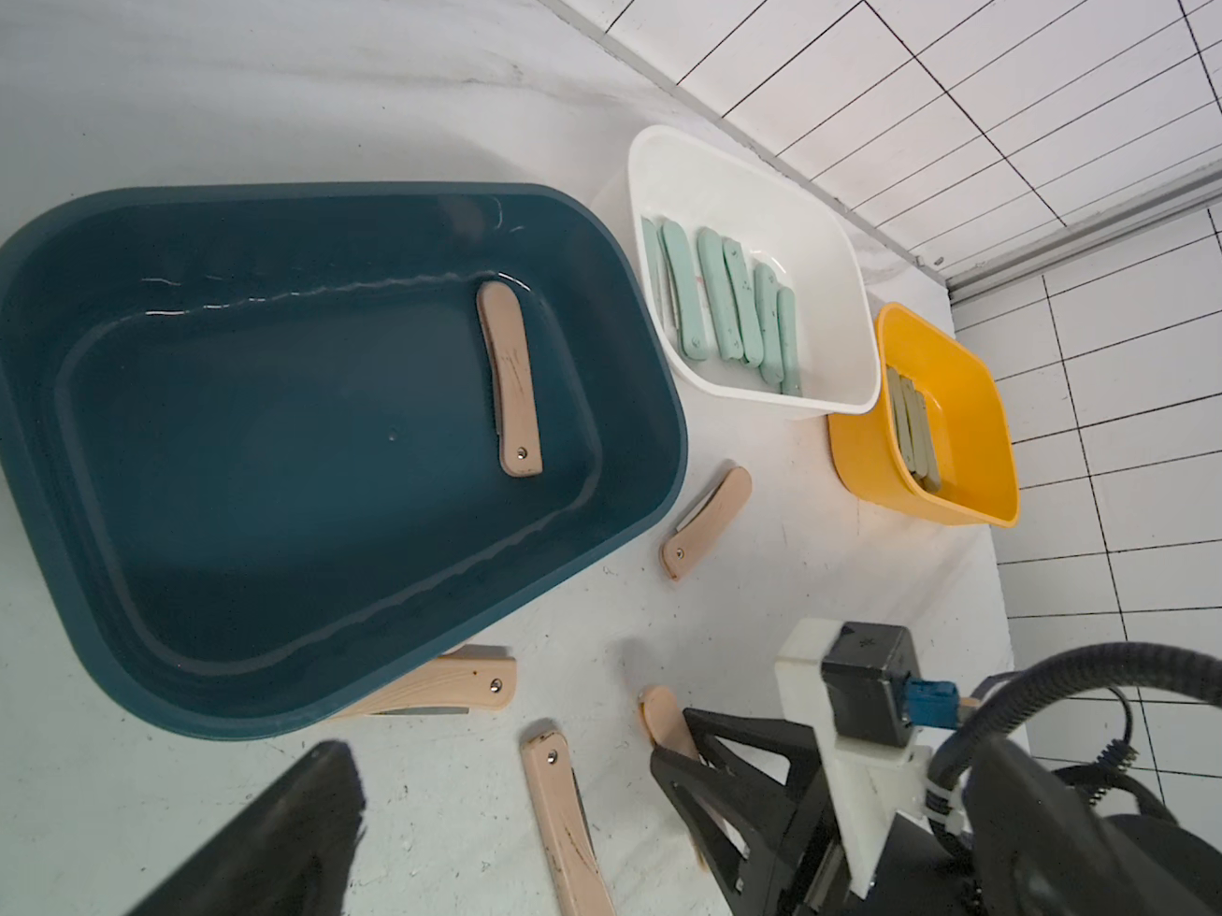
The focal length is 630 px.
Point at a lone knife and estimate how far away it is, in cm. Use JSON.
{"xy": [510, 377], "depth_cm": 32.3}
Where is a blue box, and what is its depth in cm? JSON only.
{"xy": [10, 313], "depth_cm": 17.1}
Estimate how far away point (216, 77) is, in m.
0.279
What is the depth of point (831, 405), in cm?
43.8
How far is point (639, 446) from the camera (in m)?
0.340
